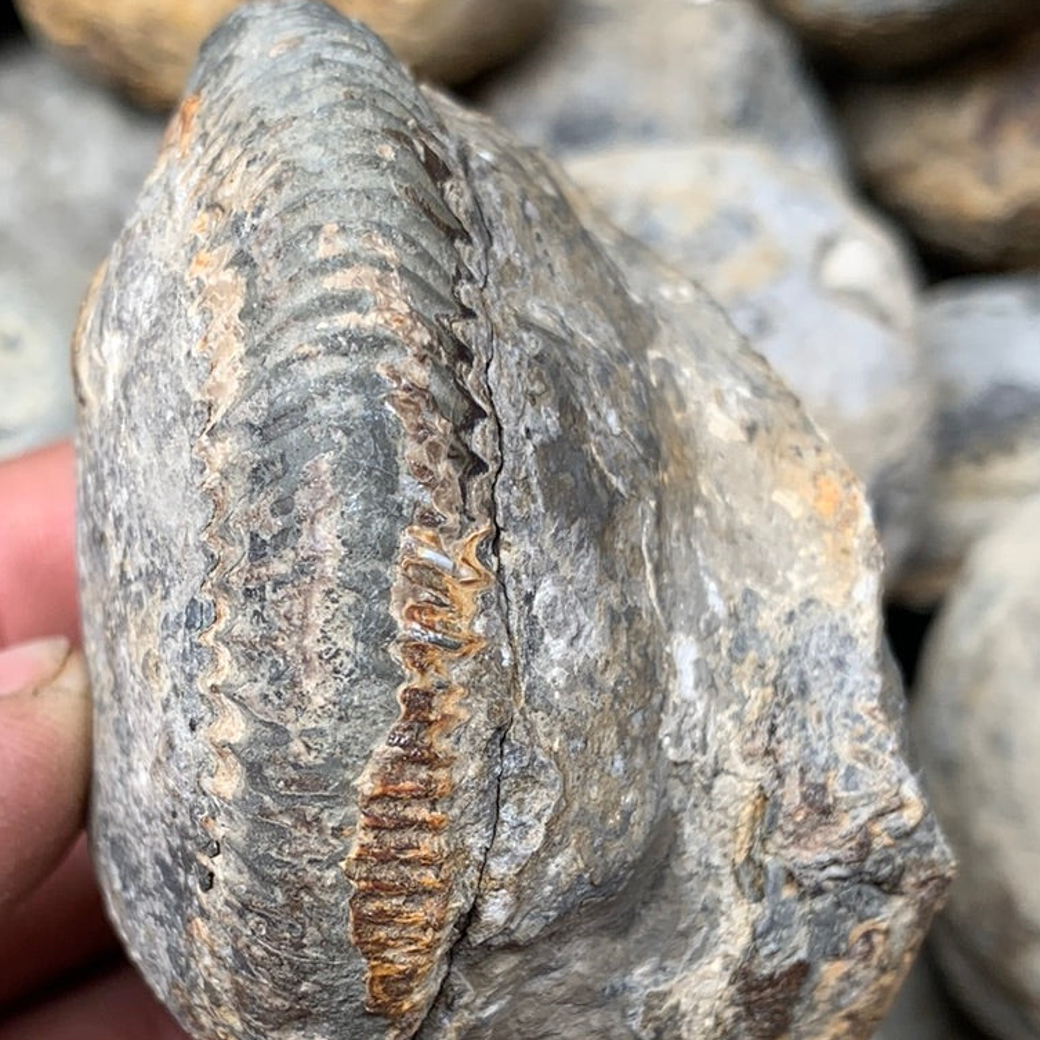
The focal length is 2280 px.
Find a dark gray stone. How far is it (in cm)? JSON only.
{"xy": [479, 644], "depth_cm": 15.1}
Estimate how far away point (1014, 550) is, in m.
0.242
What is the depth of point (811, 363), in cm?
24.7
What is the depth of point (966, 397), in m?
0.282
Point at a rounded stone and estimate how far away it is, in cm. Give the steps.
Position in the image: (794, 299)
Opposite edges: (669, 145), (930, 468)
Apparent span = √((930 − 669)² + (468 − 145)²) = 415 px
Real span ≈ 4.6 cm
Distance from the camera = focal length × real span ÷ apparent span = 2280 × 4.6 ÷ 415 = 25.3 cm
